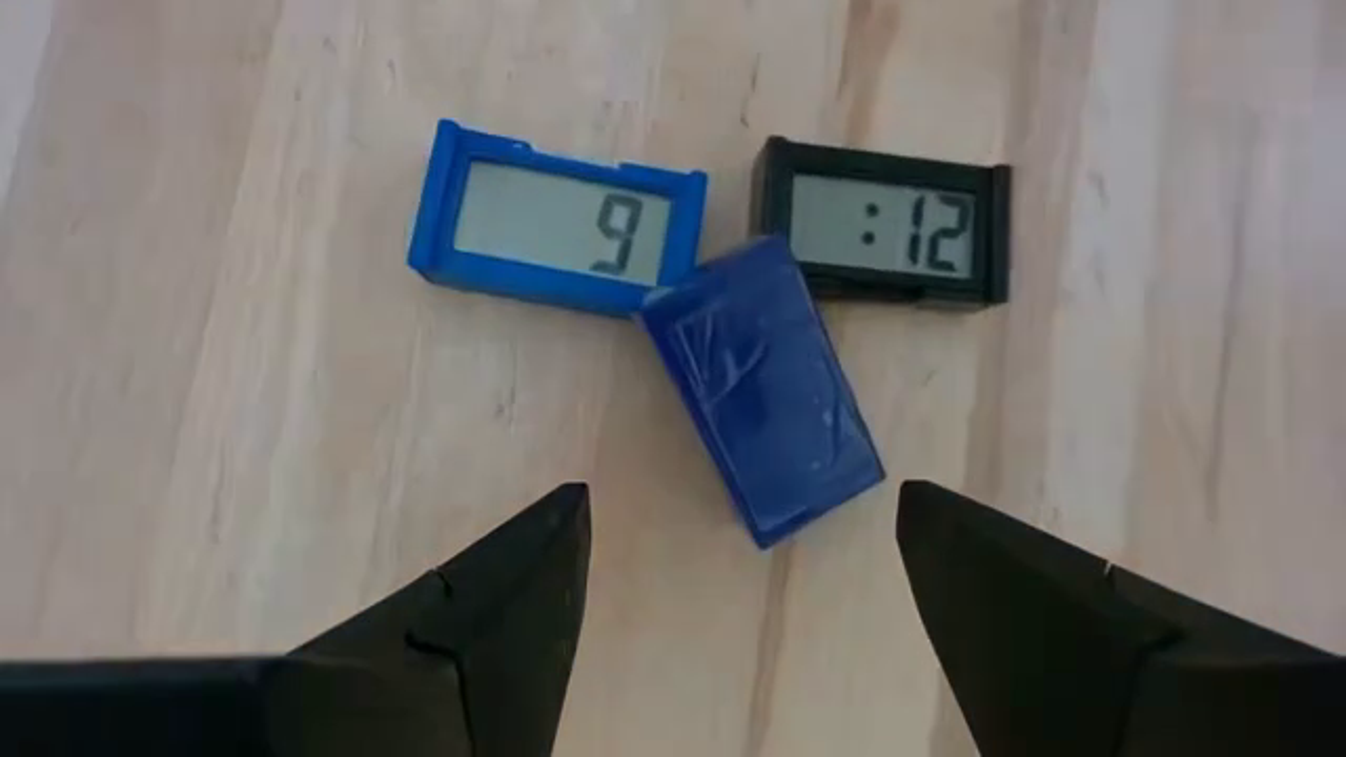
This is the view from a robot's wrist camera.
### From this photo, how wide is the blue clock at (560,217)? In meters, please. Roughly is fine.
around 0.03 m

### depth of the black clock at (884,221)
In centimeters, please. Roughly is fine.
around 17 cm

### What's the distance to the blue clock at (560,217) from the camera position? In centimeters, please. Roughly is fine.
around 16 cm

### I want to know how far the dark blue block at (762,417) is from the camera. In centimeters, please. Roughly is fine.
around 15 cm

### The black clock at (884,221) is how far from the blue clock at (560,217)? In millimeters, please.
around 80 mm

